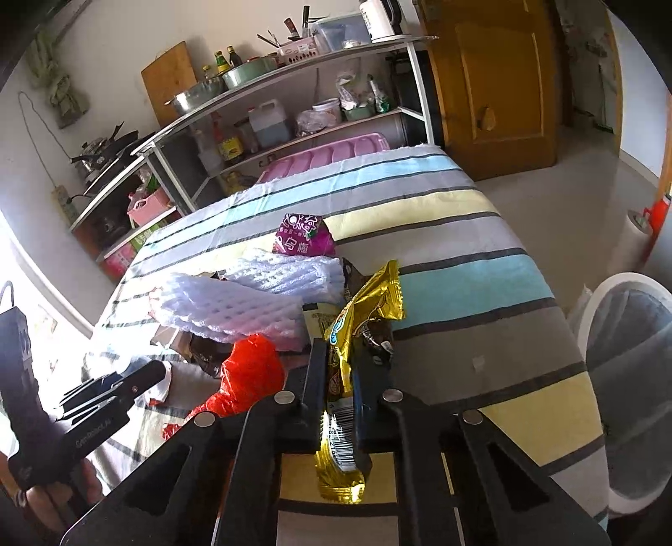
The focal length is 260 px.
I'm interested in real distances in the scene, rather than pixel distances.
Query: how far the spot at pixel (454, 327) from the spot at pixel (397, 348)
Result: About 4cm, straight-line.
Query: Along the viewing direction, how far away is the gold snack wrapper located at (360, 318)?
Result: I'd estimate 13cm.
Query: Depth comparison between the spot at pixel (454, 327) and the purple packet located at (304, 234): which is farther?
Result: Farther: the purple packet located at (304, 234)
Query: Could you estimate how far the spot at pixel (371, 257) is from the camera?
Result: 21cm.
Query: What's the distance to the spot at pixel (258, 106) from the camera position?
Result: 93cm, roughly.
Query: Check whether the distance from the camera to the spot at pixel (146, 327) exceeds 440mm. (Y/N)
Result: N
